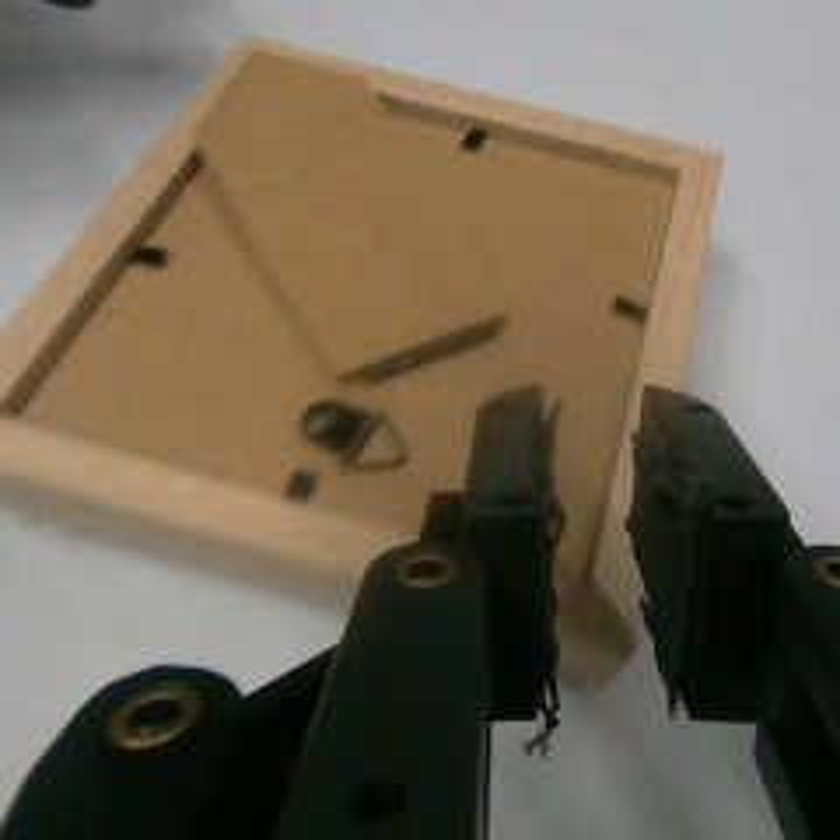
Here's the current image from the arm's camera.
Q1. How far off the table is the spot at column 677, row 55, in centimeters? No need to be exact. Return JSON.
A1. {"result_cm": 0}

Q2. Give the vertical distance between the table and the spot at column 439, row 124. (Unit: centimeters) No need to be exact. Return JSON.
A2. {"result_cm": 3}

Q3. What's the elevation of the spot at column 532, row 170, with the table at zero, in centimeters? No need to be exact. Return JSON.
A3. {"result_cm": 3}

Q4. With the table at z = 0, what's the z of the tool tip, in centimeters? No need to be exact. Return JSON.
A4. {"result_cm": 5}

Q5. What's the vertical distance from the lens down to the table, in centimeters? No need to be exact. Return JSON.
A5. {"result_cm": 14}

